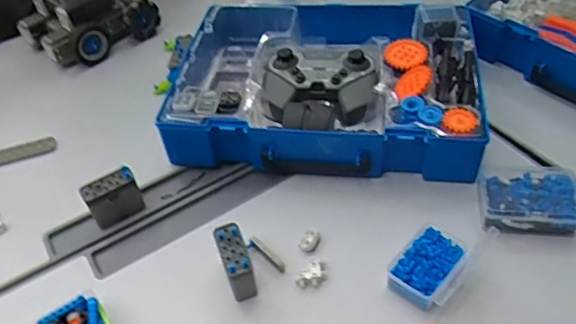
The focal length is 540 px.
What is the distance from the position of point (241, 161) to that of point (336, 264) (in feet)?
0.573

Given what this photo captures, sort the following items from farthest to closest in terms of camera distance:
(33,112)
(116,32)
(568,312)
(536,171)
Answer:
(116,32) → (33,112) → (536,171) → (568,312)

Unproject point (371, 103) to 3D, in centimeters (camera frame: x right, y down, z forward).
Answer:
(9.8, -6.9, 63.3)

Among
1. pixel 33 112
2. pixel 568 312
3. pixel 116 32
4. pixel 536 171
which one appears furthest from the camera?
pixel 116 32

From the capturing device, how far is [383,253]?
536 millimetres

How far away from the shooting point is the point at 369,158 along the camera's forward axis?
582 mm

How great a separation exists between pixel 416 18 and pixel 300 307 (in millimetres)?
392

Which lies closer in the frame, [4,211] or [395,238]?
[395,238]

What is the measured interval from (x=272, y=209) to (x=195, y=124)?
0.422 feet

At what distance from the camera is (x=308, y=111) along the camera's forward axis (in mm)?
619

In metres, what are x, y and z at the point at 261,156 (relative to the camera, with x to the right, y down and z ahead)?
(-0.029, -0.006, 0.603)

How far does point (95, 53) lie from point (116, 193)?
31.8 cm

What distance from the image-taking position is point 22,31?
84.4cm

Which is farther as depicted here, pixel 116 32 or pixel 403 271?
pixel 116 32

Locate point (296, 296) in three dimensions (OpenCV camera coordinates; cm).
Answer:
(0.8, 12.8, 51.7)

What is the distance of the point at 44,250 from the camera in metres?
0.579

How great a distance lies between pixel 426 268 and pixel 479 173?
0.136m

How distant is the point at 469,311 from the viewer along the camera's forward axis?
1.622 feet

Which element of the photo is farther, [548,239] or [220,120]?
[220,120]

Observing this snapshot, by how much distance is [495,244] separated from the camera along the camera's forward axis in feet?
1.726

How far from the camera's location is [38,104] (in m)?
0.748

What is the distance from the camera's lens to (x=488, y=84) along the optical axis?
2.273 feet

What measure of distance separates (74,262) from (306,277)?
244mm
